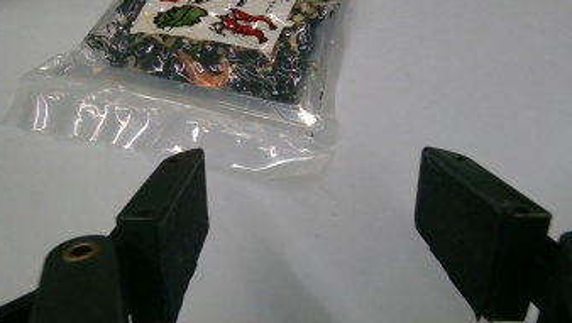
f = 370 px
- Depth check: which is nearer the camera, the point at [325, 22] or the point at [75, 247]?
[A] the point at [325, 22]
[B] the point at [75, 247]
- B
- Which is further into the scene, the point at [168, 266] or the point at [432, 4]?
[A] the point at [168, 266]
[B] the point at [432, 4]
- B
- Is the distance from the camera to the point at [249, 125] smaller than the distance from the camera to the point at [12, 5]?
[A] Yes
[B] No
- A
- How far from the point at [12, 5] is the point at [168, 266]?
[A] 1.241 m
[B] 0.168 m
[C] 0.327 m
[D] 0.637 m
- C
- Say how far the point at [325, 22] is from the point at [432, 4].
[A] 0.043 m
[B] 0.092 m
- B
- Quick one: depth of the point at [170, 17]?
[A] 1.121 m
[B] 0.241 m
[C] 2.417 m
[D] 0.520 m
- B
